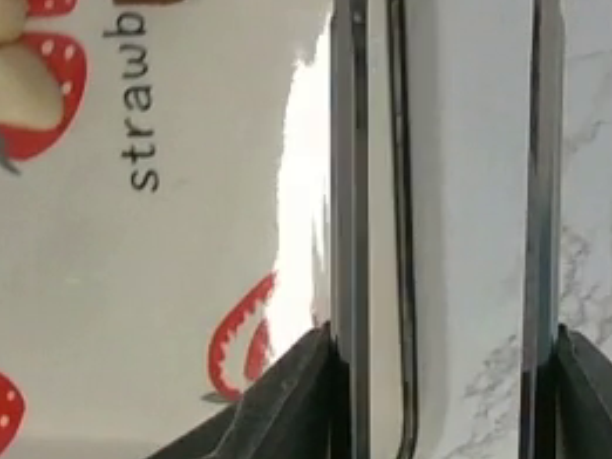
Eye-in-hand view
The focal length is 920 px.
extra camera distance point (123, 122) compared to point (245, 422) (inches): 9.5
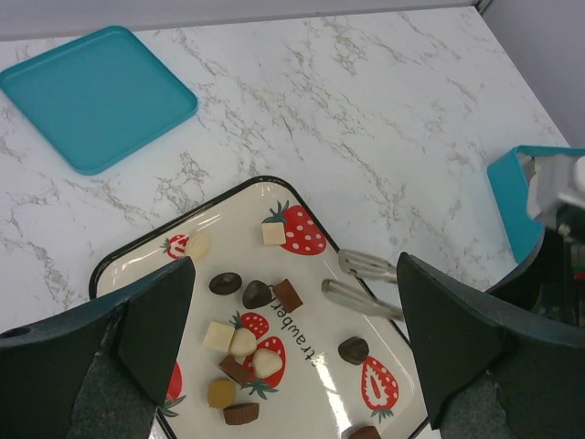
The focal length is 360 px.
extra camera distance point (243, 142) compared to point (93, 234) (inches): 3.6
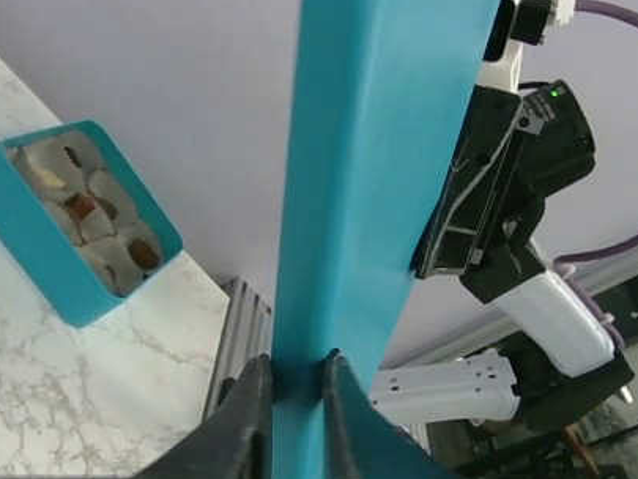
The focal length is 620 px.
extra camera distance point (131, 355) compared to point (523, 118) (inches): 11.4
